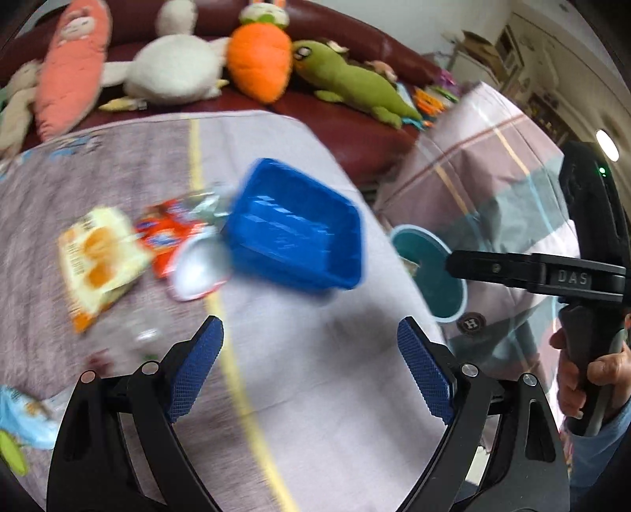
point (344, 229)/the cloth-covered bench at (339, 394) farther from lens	point (344, 229)
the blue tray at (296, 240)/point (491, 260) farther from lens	the blue tray at (296, 240)
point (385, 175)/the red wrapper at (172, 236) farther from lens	point (385, 175)
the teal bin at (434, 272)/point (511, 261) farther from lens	the teal bin at (434, 272)
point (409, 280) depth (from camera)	32.8 centimetres
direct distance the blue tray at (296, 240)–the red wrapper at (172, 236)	14.1 centimetres
